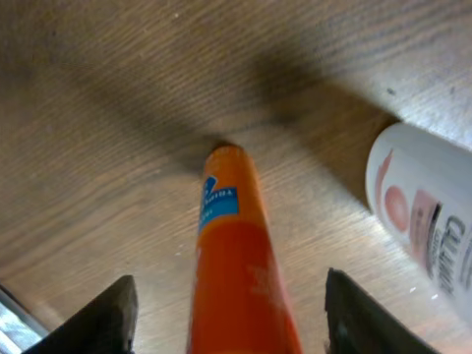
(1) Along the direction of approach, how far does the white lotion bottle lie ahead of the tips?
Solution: 2.4 centimetres
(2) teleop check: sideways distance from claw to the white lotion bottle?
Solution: right 8.2 centimetres
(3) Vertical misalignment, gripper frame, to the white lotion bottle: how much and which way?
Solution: up 1.6 centimetres
